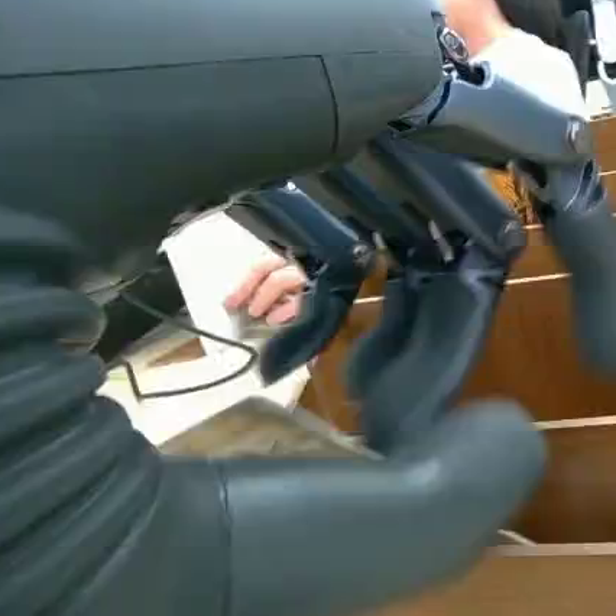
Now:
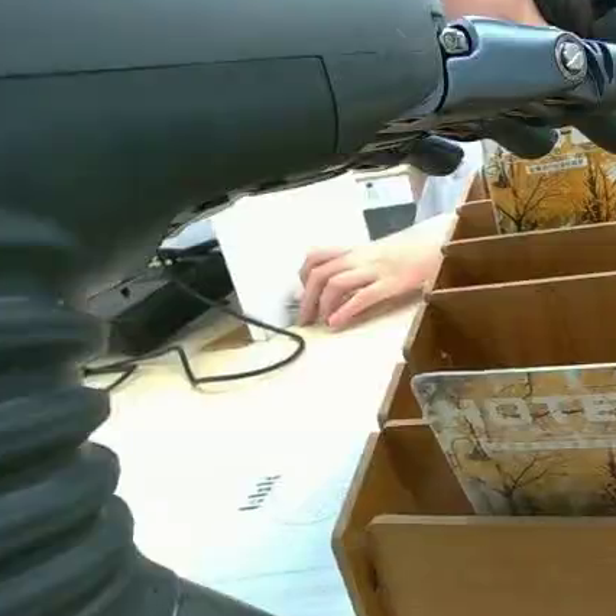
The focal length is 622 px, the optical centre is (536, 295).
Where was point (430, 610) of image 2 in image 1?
out of view
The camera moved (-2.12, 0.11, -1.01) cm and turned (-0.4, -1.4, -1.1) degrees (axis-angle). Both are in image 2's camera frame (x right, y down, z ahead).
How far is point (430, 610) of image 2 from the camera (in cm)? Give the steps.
Match in image 1: out of view, so can't triangulate
Estimated depth ≈ 15.2 cm
